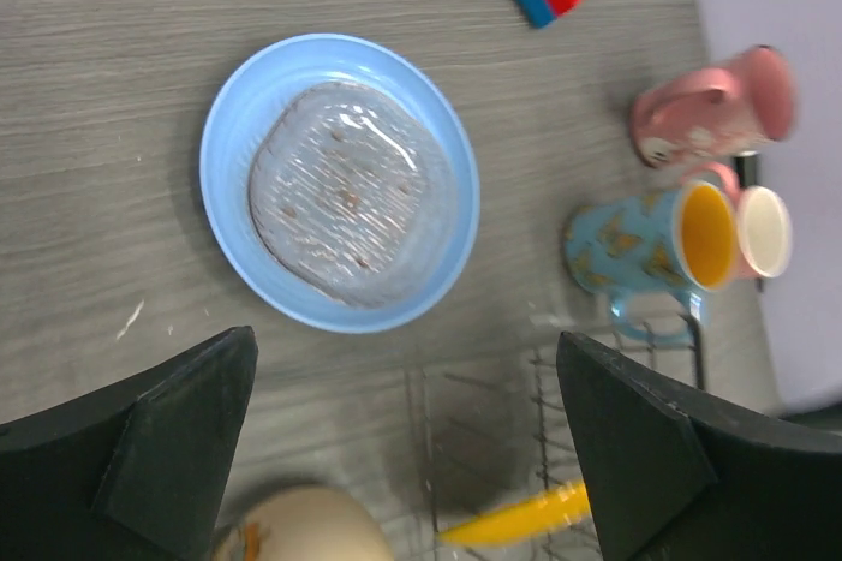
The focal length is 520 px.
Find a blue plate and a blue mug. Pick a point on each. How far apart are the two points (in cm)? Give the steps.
Blue plate: at (312, 59), depth ≈ 34.4 cm
Blue mug: at (651, 243), depth ≈ 39.7 cm
Difference across the image ≈ 27.6 cm
Depth difference = 39.7 − 34.4 = 5.3 cm
Distance = √(difference across the image² + depth difference²) = √(27.6² + 5.3²) = 28.1 cm
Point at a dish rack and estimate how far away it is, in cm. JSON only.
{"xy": [440, 437], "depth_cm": 40.2}
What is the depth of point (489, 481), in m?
0.424
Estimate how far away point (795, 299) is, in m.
0.656
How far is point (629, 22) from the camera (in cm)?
54.9
